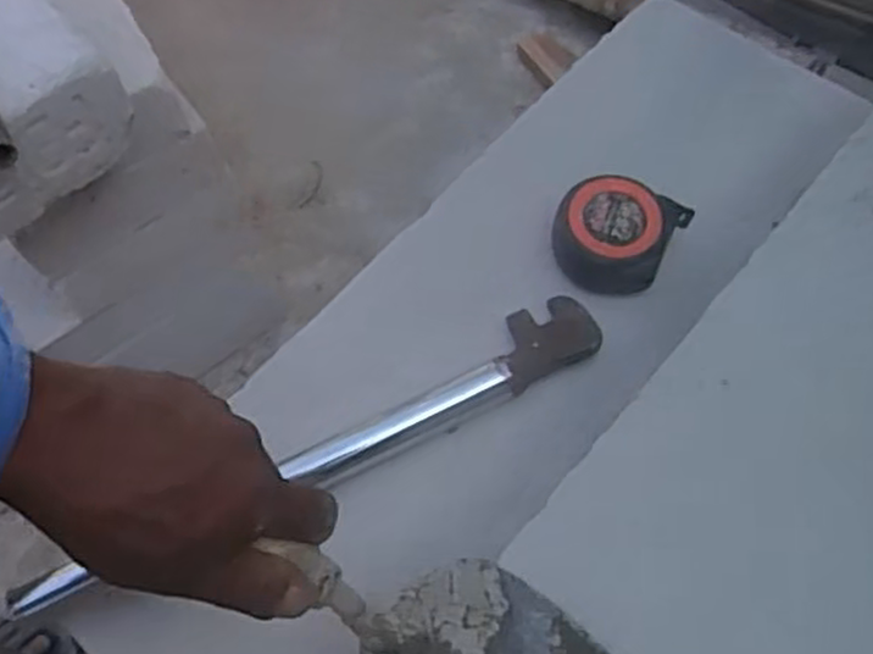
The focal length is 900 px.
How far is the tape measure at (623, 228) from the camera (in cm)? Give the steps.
Edge pixels: (557, 209), (661, 262)
Physical size ≈ 7.4 cm
Size in the image = √((661 - 557)² + (262 - 209)²) = 117 px
Depth = focal length · physical size / size in the image = 900 · 7.4 / 117 = 56.9 cm
